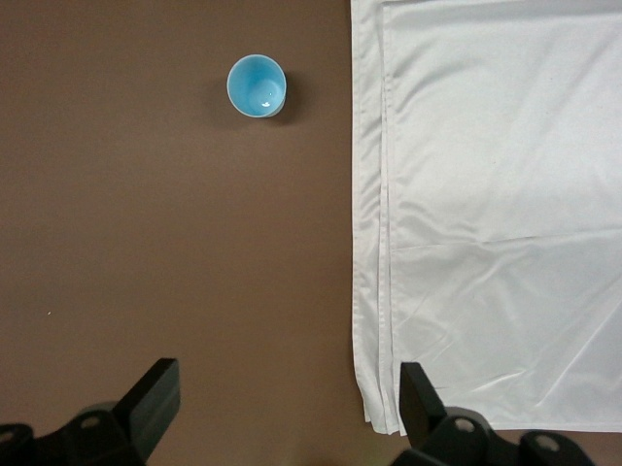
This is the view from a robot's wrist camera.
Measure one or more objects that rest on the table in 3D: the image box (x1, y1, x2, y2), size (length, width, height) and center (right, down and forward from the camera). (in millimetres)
- blue cup: [226, 54, 287, 117], [77, 68, 66], [-73, -202, 527] mm

